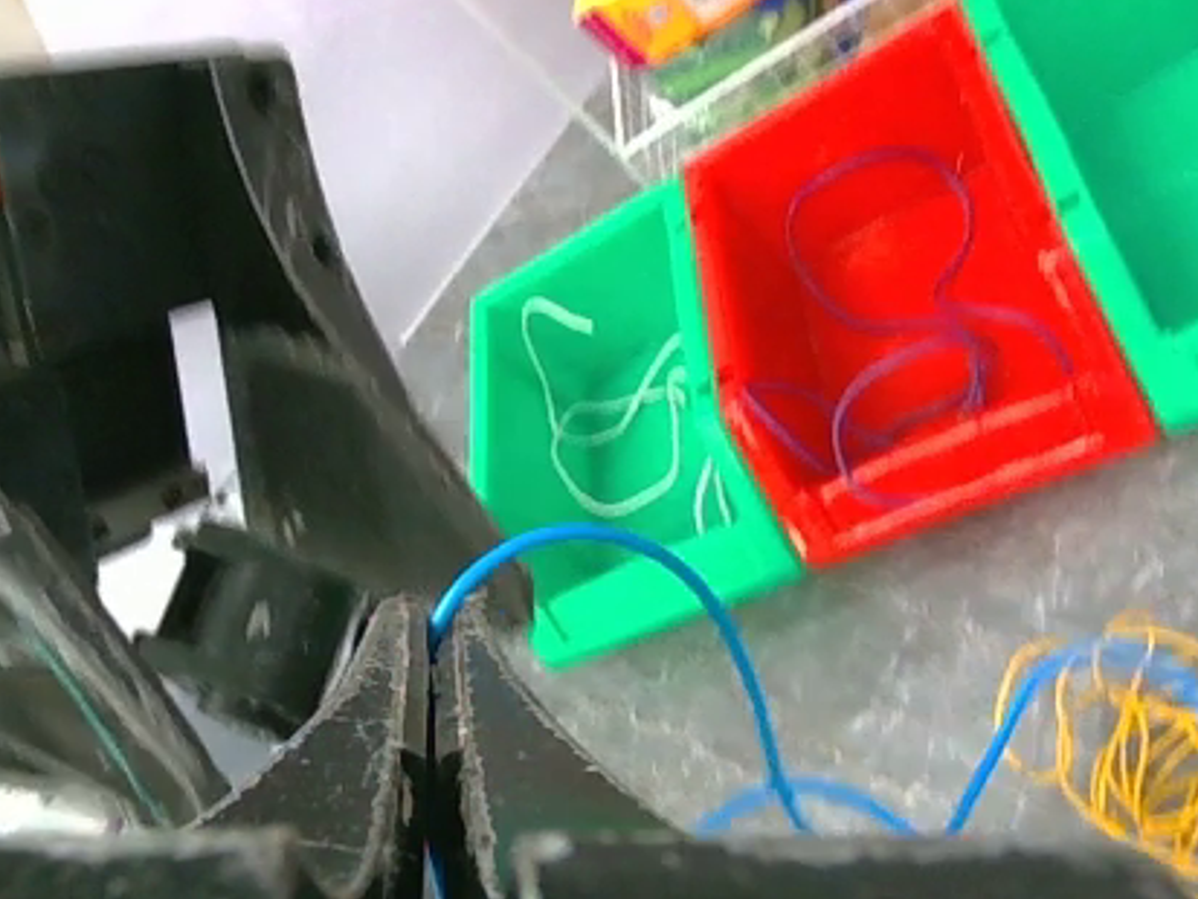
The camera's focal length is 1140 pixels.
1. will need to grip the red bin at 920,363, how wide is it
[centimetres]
11.8
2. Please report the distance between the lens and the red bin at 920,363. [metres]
0.444
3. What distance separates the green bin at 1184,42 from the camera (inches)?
16.5
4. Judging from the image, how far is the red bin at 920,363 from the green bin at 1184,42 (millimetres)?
150
